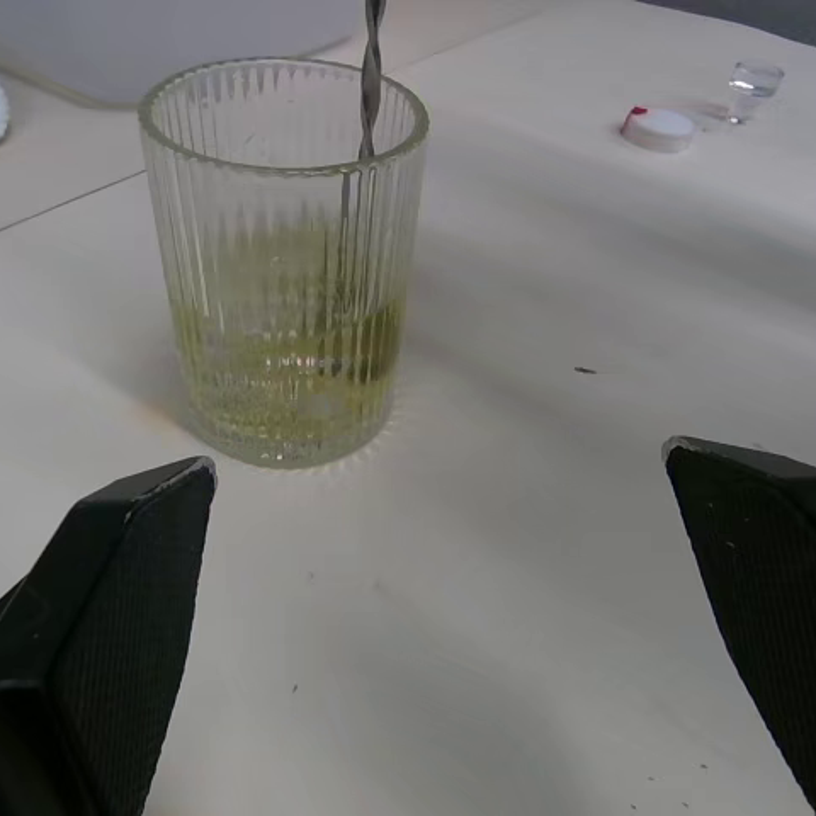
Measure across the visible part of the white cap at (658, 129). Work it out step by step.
Real size ~ 3.8 cm
Edges: (626, 121), (692, 138)
Size in the image = sqrt((692 - 626)**2 + (138 - 121)**2) = 68 px
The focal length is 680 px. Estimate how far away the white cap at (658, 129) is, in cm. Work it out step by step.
Distance from the camera = focal length * real size / size in the image = 680 * 3.8 / 68 = 38.0 cm
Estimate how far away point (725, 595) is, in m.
0.086
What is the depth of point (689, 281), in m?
0.288
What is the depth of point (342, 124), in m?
0.193
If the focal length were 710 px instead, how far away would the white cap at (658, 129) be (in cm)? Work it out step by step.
Distance from the camera = focal length * real size / size in the image = 710 * 3.8 / 68 = 39.7 cm
